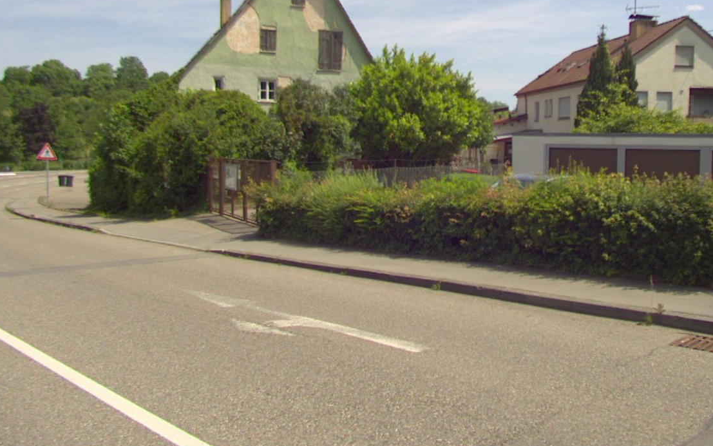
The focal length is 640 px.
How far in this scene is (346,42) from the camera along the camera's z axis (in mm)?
32379

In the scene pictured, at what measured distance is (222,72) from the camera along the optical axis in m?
30.8

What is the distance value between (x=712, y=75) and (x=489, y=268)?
3220 cm

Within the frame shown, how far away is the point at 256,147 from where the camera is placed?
21.8m

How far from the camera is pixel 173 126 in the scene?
20.8 metres

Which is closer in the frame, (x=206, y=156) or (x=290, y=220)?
(x=290, y=220)

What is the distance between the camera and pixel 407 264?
9.84 m

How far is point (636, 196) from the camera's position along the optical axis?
778cm

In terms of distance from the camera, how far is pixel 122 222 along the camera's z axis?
21.7 metres

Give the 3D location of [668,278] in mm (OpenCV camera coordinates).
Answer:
(3755, 657, 7459)

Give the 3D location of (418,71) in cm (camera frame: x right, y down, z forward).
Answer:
(257, -615, 2630)

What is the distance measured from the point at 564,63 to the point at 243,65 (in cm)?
2647

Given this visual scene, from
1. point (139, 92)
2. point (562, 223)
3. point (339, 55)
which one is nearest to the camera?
point (562, 223)

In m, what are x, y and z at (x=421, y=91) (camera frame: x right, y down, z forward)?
(2.62, -5.10, 25.38)

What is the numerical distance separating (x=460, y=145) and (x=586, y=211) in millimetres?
20388

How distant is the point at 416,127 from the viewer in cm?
2452

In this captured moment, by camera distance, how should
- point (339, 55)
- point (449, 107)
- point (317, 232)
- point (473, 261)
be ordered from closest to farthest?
point (473, 261) → point (317, 232) → point (449, 107) → point (339, 55)

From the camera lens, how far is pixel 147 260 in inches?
491

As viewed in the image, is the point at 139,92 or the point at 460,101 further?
the point at 139,92

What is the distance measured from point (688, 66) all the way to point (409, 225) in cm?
3014

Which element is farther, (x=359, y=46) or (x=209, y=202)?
(x=359, y=46)

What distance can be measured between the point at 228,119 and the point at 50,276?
11.6 m

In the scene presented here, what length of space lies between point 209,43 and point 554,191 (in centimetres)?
2475
